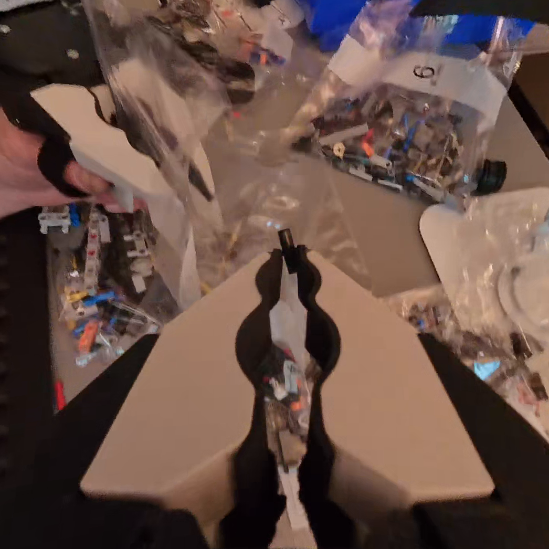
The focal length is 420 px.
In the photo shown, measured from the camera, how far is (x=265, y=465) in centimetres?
29.6

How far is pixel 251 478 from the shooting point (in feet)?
0.235

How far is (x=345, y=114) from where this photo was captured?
1.420 ft

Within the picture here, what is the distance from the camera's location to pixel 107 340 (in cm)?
32.9

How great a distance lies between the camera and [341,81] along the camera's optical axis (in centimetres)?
44.5

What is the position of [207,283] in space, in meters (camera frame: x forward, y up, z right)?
(0.257, -0.006, -0.040)

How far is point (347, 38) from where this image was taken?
0.441m

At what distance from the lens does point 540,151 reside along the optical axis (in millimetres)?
448

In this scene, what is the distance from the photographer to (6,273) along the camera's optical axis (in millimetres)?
337

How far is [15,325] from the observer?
0.319 m
